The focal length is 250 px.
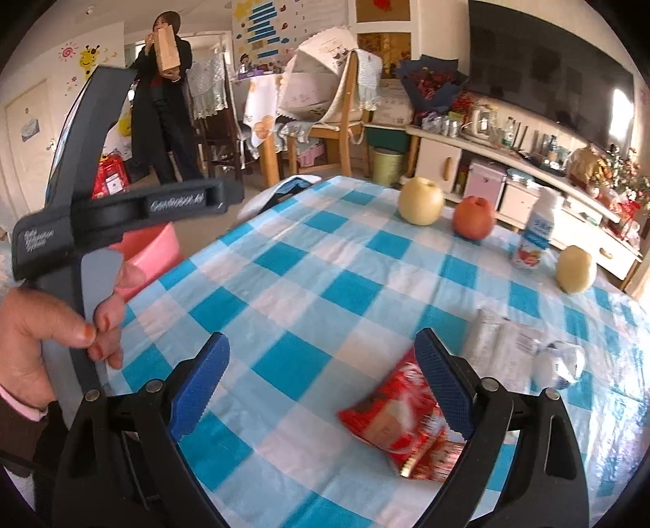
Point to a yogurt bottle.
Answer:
(536,232)

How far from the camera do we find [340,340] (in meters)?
0.237

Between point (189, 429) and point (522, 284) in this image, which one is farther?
point (522, 284)

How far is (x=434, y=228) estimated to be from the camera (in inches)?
15.35

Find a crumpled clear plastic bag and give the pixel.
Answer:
[520,345]

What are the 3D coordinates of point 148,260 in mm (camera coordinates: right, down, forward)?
(-240, -6, 285)

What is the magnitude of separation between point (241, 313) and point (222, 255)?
0.118 m

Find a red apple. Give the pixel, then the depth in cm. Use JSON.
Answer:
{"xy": [473, 217], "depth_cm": 33.5}

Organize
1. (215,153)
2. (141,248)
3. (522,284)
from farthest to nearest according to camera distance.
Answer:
(215,153)
(141,248)
(522,284)

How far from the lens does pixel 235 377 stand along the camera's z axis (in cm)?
20.3

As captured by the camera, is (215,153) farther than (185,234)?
Yes

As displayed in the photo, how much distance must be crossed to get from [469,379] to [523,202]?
1.447 m

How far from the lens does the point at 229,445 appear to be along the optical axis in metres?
0.153

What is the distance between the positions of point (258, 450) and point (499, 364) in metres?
0.226

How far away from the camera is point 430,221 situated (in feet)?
1.236

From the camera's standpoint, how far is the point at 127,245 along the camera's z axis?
1.289 ft

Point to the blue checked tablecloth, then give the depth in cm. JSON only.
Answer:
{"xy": [325, 284], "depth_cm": 29.6}

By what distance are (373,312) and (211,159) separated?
1.679 meters

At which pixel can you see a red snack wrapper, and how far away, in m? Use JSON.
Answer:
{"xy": [400, 427], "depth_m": 0.147}

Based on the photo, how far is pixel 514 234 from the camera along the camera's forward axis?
37.8cm

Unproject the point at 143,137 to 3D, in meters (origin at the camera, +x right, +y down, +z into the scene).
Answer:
(-1.258, -0.905, 1.256)

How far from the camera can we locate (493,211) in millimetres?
329
